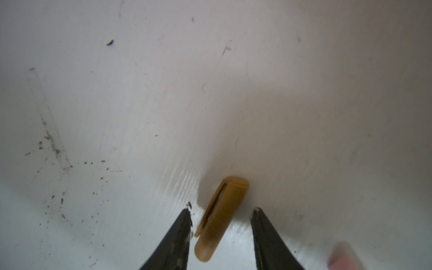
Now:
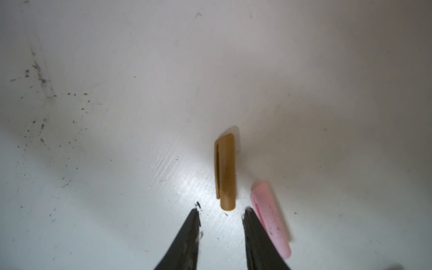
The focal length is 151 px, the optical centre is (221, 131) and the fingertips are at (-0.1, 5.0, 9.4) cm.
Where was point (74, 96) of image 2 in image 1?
[91, 165]
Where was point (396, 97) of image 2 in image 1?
out of view
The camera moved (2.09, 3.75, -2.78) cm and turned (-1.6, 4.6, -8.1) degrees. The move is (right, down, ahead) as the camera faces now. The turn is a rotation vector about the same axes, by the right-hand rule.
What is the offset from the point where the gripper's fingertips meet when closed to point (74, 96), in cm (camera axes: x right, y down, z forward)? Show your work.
Match in image 1: (91, 165)
Lens distortion: small, but non-square pixels can throw off triangulation
Depth by eye: about 14.3 cm
Right of the camera: about -14.0 cm
Down from the camera: about -3.1 cm
Offset = (right, down, depth) - fingertips = (-14.0, -3.1, 14.3) - (-0.1, 5.0, 9.4) = (-13.9, -8.1, 4.9) cm
Would closing now pinch that exact spot? no
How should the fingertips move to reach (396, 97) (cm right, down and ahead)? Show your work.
Match in image 1: out of view, so can't triangulate
Depth by eye: about 10.9 cm
Right of the camera: about 12.6 cm
Down from the camera: about -2.3 cm
Offset = (right, down, depth) - fingertips = (12.6, -2.3, 10.9) - (-0.1, 5.0, 9.4) = (12.7, -7.3, 1.5) cm
Would closing now pinch that exact spot? no
